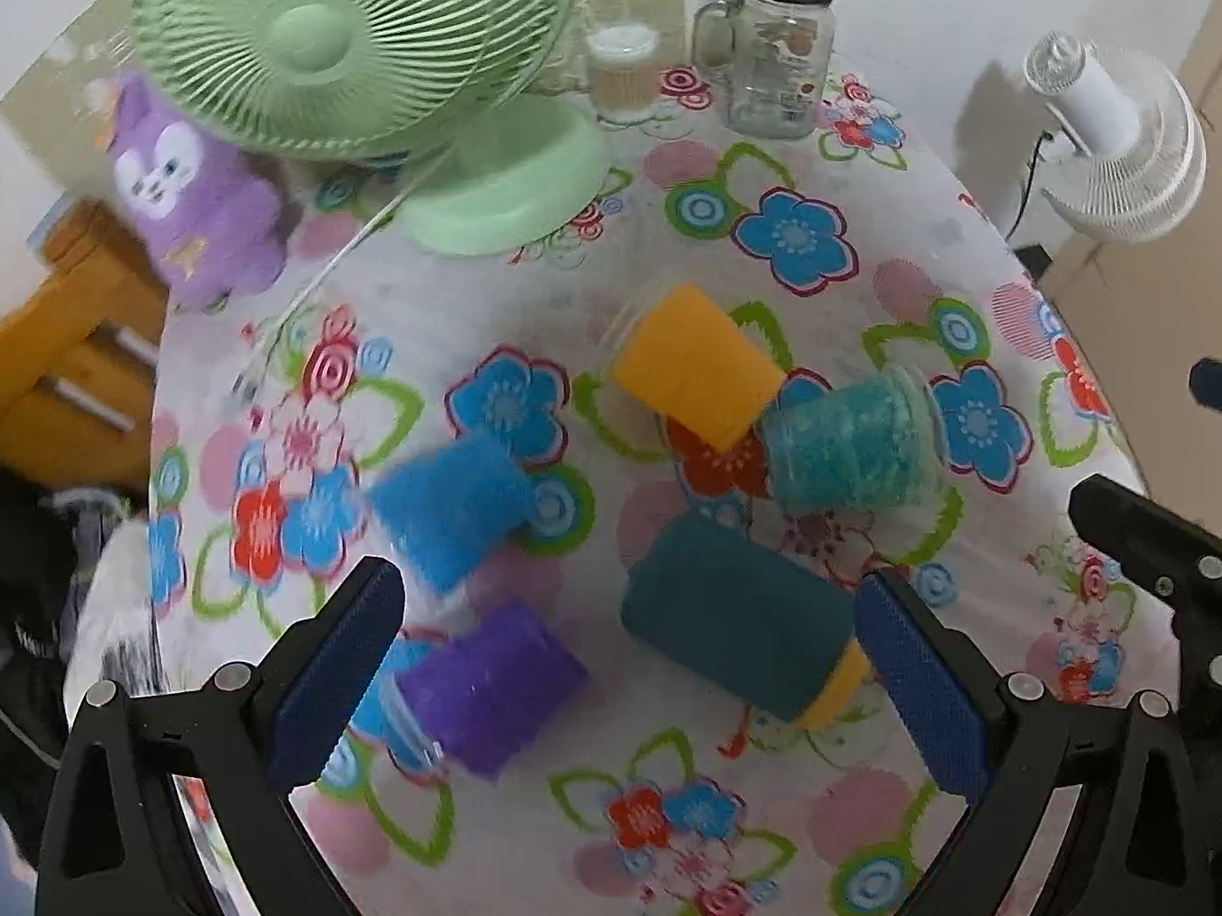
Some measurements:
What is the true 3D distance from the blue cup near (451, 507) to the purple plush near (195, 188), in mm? Straight line: 317 millimetres.
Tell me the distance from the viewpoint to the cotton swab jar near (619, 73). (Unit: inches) Estimated at 14.3 inches.
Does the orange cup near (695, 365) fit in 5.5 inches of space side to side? yes
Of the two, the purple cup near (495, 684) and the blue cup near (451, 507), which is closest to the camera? That would be the purple cup.
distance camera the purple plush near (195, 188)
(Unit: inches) 11.1 inches.
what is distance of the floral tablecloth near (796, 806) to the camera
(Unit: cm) Depth: 21.6 centimetres.
